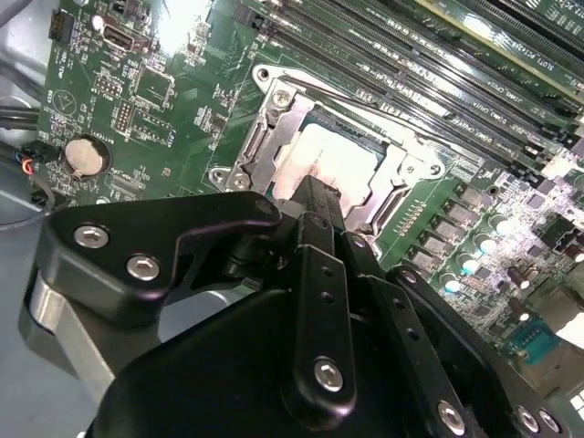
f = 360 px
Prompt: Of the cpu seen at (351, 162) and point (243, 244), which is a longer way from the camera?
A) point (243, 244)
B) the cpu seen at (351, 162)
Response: B) the cpu seen at (351, 162)

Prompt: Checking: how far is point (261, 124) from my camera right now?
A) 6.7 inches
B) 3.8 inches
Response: A) 6.7 inches

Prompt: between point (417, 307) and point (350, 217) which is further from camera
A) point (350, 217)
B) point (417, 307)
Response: A) point (350, 217)

